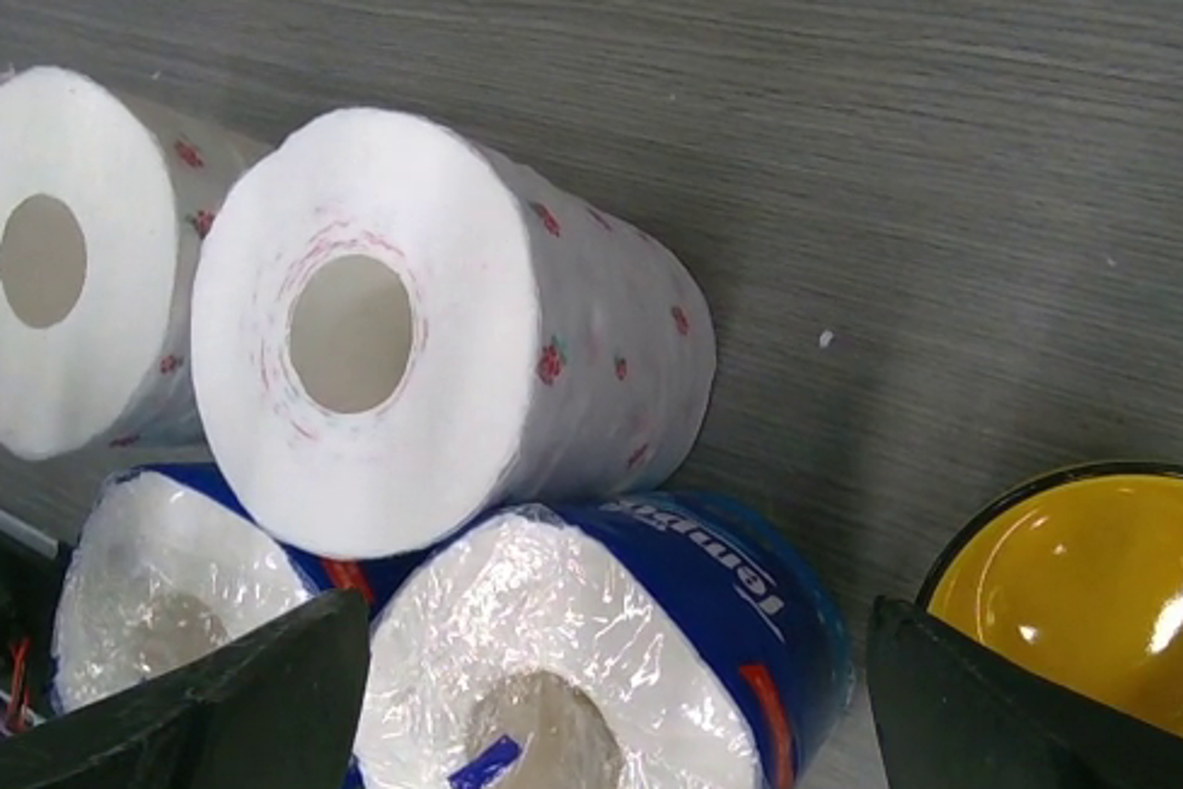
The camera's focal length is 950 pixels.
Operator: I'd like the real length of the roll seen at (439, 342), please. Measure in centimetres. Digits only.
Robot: 14.1
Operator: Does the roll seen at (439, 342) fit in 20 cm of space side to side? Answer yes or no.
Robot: yes
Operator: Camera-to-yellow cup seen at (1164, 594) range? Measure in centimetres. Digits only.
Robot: 25.5
